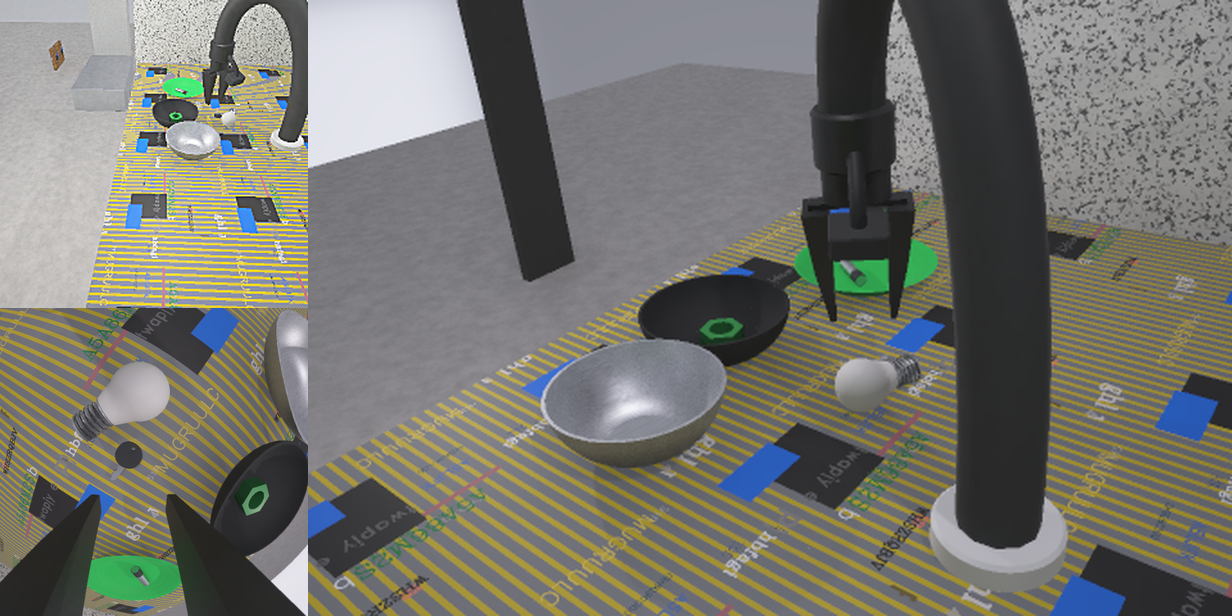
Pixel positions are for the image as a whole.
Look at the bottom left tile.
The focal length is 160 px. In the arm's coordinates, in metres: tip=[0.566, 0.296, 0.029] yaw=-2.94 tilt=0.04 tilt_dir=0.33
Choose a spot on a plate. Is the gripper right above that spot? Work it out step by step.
Plate: pixel (125, 584)
Going straight down, the gripper lands at: (134, 478)
Error right in the picture ≈ -0.018 m
Error up in the picture ≈ -0.220 m
Picture right, in the arm's axes = (cos(yaw), sin(yaw)) = (cos(-2.94), sin(-2.94)) = (-0.980, -0.200)
Picture up, in the arm's axes = (-sin(yaw), cos(yaw)) = (0.200, -0.980)
Move = error right * picture right + error up * picture up = -0.018 * (-0.980, -0.200) + (-0.220) * (0.200, -0.980) = (-0.026, 0.219) m
Target = tip + move = (0.566, 0.296) + (-0.026, 0.219) = (0.540, 0.515) m
Length of the move = sqrt((-0.026)^2 + 0.219^2) = 0.221 m
Lined up (within 0.02 m)? 0.221 >= 0.02, so no
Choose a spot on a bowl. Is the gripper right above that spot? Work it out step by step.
Bowl: pixel (280, 504)
Going straight down, the gripper lands at: (134, 478)
Error right in the picture ≈ 0.204 m
Error up in the picture ≈ -0.040 m
Picture right, in the arm's axes = (cos(yaw), sin(yaw)) = (cos(-2.94), sin(-2.94)) = (-0.980, -0.200)
Picture up, in the arm's axes = (-sin(yaw), cos(yaw)) = (0.200, -0.980)
Move = error right * picture right + error up * picture up = 0.204 * (-0.980, -0.200) + (-0.040) * (0.200, -0.980) = (-0.208, -0.002) m
Target = tip + move = (0.566, 0.296) + (-0.208, -0.002) = (0.358, 0.294) m
Length of the move = sqrt((-0.208)^2 + (-0.002)^2) = 0.208 m
Lined up (within 0.02 m)? 0.208 >= 0.02, so no
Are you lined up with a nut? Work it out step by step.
Nut: pixel (248, 491)
Going straight down, the gripper lands at: (134, 478)
Error right in the picture ≈ 0.124 m
Error up in the picture ≈ -0.010 m
Picture right, in the arm's axes = (cos(yaw), sin(yaw)) = (cos(-2.94), sin(-2.94)) = (-0.980, -0.200)
Picture up, in the arm's axes = (-sin(yaw), cos(yaw)) = (0.200, -0.980)
Move = error right * picture right + error up * picture up = 0.124 * (-0.980, -0.200) + (-0.010) * (0.200, -0.980) = (-0.124, -0.015) m
Target = tip + move = (0.566, 0.296) + (-0.124, -0.015) = (0.442, 0.281) m
Length of the move = sqrt((-0.124)^2 + (-0.015)^2) = 0.125 m
Lined up (within 0.02 m)? 0.125 >= 0.02, so no
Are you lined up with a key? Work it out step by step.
Key: pixel (126, 457)
Going straight down, the gripper lands at: (134, 478)
Error right in the picture ≈ -0.008 m
Error up in the picture ≈ 0.023 m
Picture right, in the arm's axes = (cos(yaw), sin(yaw)) = (cos(-2.94), sin(-2.94)) = (-0.980, -0.200)
Picture up, in the arm's axes = (-sin(yaw), cos(yaw)) = (0.200, -0.980)
Move = error right * picture right + error up * picture up = -0.008 * (-0.980, -0.200) + 0.023 * (0.200, -0.980) = (0.012, -0.021) m
Target = tip + move = (0.566, 0.296) + (0.012, -0.021) = (0.578, 0.275) m
Length of the move = sqrt(0.012^2 + (-0.021)^2) = 0.024 m
Lined up (within 0.02 m)? 0.024 >= 0.02, so no
